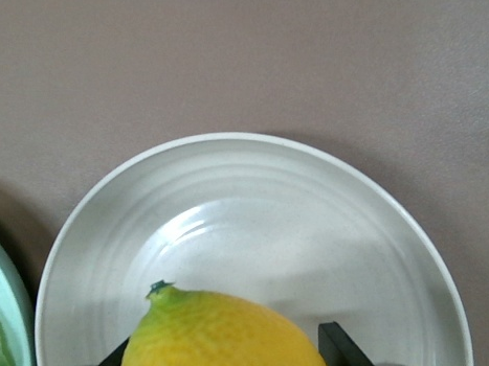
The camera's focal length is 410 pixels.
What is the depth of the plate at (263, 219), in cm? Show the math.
Actual size ≈ 19.0 cm
Opposite edges: (49, 256), (443, 262)
Size in the image = sqrt((443 - 49)^2 + (262 - 256)^2) = 394 px
Depth = focal length * actual size / size in the image = 410 * 19.0 / 394 = 19.8 cm
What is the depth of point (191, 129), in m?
0.215
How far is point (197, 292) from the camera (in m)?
0.141
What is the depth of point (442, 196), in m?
0.191
